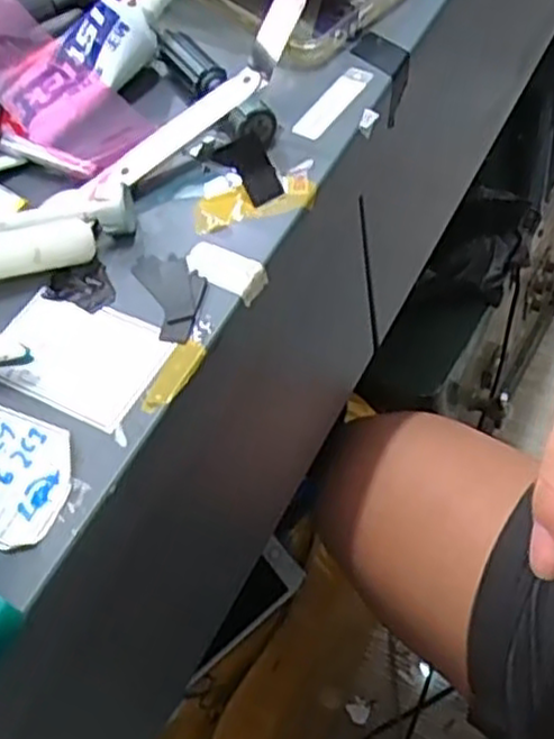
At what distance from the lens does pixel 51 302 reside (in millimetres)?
288

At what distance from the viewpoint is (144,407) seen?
257 mm

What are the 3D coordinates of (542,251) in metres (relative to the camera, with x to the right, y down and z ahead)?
(0.311, -0.139, 0.915)

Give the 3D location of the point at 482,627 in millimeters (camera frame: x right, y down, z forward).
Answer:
(111, 139, 424)

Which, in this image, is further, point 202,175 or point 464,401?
point 464,401

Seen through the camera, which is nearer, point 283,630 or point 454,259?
point 283,630

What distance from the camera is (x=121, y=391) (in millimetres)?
261

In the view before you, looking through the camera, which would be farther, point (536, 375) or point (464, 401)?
point (536, 375)

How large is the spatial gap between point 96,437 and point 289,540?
46.8 cm

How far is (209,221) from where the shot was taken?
297mm

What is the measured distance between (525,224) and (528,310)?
0.726 ft

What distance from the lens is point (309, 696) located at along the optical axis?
87.0 centimetres

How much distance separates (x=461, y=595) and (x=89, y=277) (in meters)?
0.27

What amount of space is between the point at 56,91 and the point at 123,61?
0.03m

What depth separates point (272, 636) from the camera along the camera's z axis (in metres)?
0.63

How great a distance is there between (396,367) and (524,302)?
294 millimetres

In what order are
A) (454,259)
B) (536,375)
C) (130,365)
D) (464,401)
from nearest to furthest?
1. (130,365)
2. (454,259)
3. (464,401)
4. (536,375)

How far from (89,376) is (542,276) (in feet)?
2.50

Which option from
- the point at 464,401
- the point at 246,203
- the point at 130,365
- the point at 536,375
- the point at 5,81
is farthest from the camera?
the point at 536,375

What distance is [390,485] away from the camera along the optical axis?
1.517 ft

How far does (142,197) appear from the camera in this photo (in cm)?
31.1

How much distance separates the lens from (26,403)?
0.867ft

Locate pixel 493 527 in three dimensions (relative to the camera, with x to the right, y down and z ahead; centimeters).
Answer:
(12.0, 8.8, 43.5)
